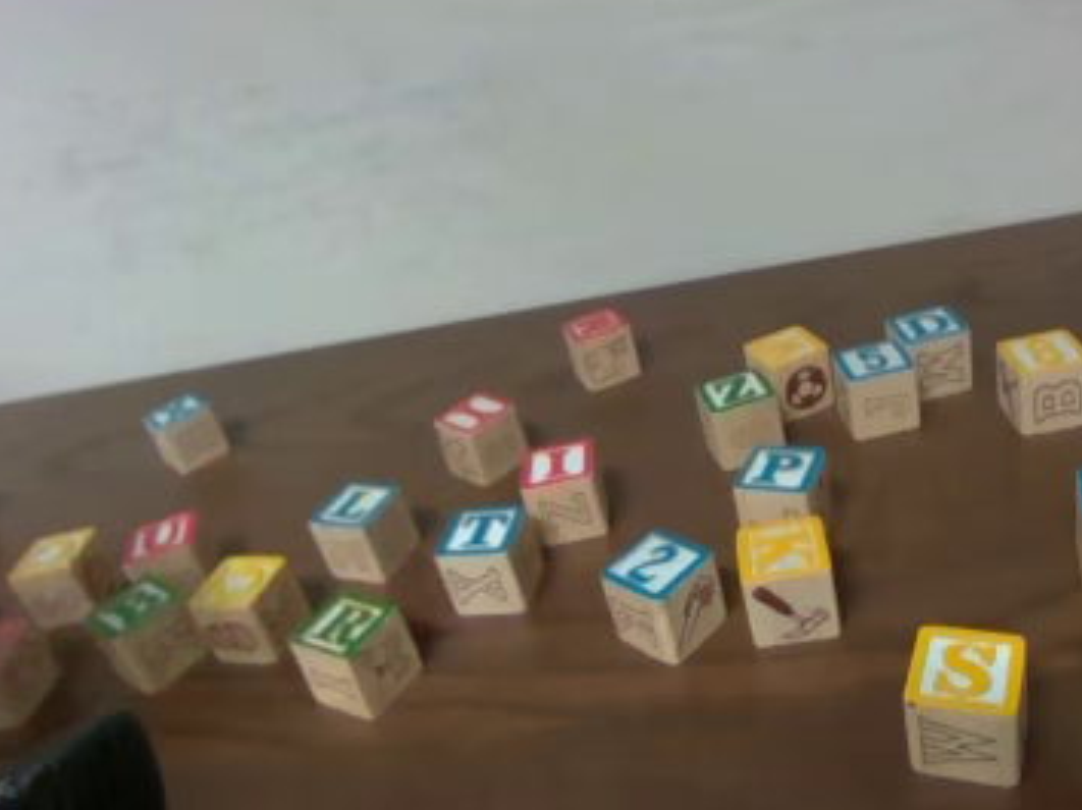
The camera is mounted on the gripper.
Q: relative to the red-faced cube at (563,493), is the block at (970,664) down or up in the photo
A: down
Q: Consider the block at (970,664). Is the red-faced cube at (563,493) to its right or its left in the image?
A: left
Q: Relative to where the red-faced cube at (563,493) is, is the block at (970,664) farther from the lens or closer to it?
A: closer
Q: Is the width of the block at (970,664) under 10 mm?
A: nope
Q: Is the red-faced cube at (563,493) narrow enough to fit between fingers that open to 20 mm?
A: nope
